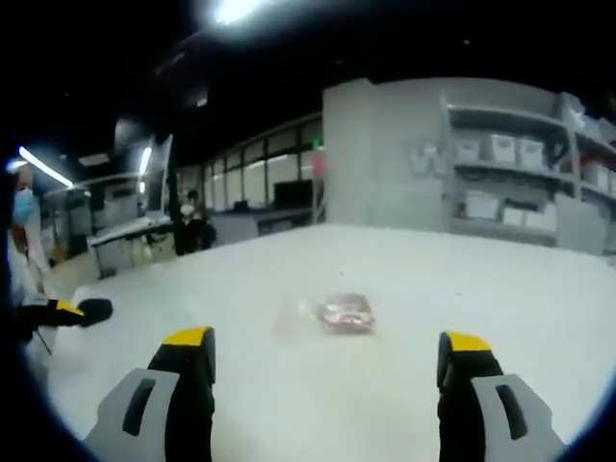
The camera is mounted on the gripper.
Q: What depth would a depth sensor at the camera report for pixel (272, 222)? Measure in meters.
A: 2.5 m
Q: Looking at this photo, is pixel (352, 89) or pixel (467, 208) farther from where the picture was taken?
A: Pixel (352, 89)
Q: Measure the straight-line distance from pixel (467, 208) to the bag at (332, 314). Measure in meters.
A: 2.5 m
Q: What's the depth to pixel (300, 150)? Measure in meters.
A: 4.0 m
